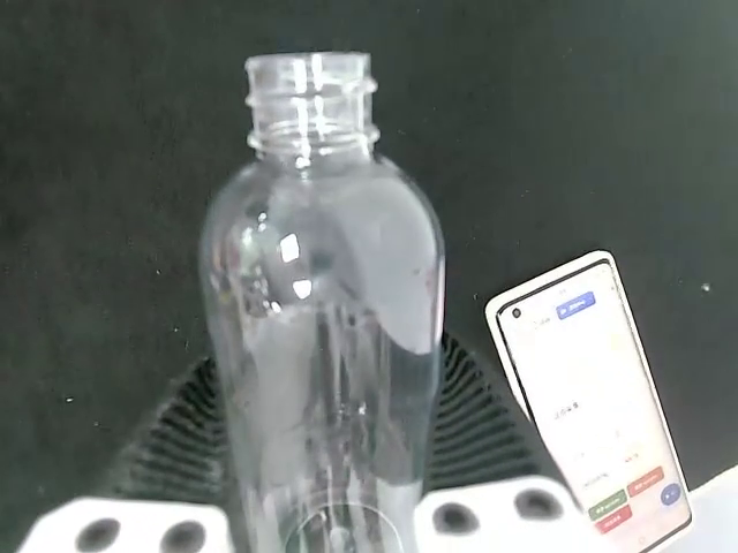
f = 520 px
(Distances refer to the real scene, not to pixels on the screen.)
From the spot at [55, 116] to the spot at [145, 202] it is 46 mm.
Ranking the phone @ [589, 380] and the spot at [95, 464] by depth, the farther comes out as the phone @ [589, 380].
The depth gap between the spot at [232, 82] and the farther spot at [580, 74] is 38 mm.
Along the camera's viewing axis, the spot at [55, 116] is 204 mm out.
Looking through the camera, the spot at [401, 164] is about 237 mm away.
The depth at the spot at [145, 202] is 213 mm.
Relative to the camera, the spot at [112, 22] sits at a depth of 208 mm.
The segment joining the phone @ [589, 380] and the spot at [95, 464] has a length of 229 mm.
